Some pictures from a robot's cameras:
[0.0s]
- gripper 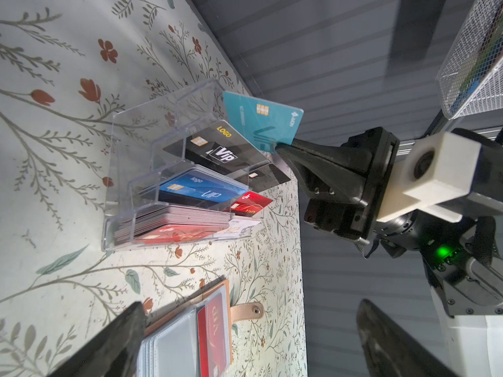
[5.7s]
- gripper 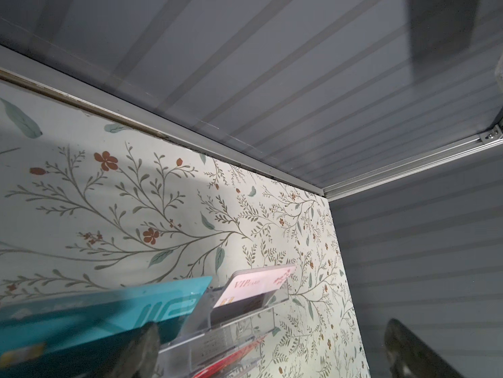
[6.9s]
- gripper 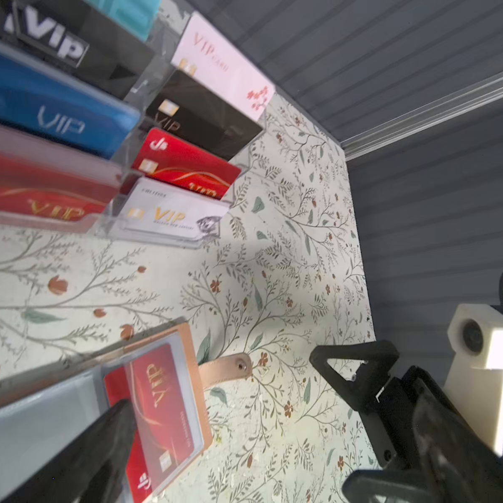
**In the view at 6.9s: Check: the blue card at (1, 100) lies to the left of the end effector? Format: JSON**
{"result": true}

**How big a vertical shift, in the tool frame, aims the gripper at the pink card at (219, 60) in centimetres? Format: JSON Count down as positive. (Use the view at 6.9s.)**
{"down_cm": -11.1}

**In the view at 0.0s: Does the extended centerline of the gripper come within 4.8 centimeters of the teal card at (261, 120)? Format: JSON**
{"result": false}

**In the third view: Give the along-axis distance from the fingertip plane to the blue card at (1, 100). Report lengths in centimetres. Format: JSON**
{"result_cm": 9.3}

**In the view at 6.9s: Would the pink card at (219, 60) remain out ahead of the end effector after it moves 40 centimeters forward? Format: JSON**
{"result": false}

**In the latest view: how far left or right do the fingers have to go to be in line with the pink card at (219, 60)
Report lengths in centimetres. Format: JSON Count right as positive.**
{"right_cm": -3.5}

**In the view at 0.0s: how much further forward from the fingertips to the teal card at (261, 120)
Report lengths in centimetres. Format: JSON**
{"result_cm": 10.2}

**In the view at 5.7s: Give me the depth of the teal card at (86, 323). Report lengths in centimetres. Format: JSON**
{"result_cm": 8.8}

